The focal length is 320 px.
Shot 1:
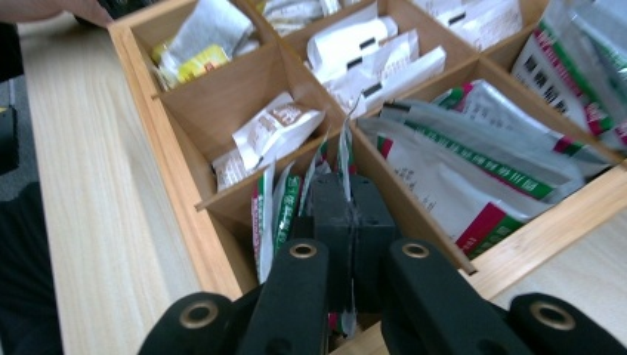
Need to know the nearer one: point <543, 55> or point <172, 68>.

point <543, 55>

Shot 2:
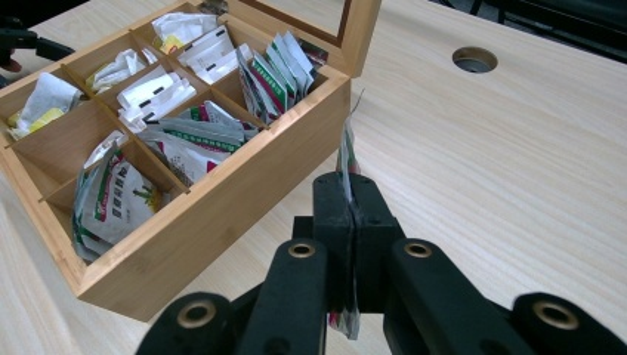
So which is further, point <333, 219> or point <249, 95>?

point <249, 95>

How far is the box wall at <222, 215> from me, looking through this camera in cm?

22.7 cm

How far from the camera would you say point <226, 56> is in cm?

29.7 cm

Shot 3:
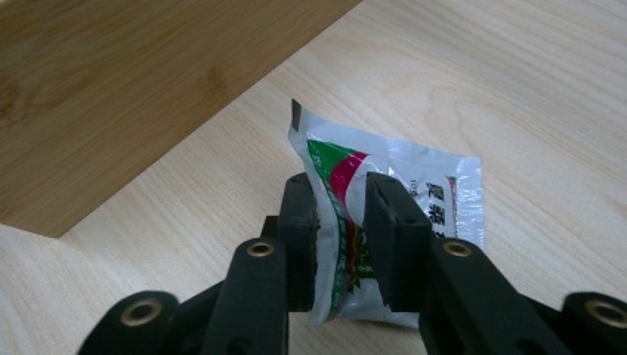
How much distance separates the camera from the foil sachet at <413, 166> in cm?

11.1 cm

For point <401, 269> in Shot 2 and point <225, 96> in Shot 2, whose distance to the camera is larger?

point <225, 96> in Shot 2

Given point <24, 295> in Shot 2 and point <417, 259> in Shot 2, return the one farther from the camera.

point <24, 295> in Shot 2

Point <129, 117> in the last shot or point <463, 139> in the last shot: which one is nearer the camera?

point <129, 117> in the last shot

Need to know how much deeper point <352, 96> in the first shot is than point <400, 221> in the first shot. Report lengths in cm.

2.8 cm

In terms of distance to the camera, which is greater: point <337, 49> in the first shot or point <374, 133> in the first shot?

point <337, 49> in the first shot

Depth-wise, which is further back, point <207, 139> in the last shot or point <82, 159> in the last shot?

point <207, 139> in the last shot

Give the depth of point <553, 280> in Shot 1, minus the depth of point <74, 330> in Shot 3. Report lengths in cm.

5.5 cm

